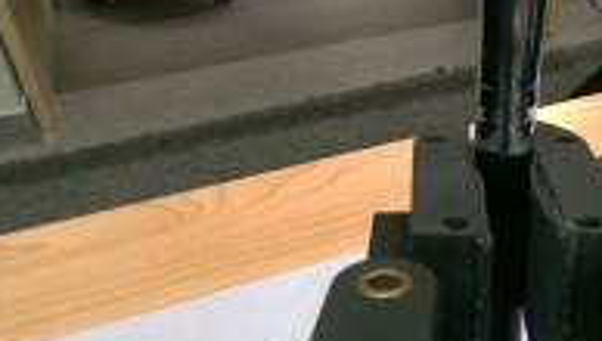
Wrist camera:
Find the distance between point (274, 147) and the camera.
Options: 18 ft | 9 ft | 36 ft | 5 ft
5 ft
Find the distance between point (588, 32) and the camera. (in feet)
5 ft
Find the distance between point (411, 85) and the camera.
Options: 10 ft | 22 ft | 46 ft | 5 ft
5 ft
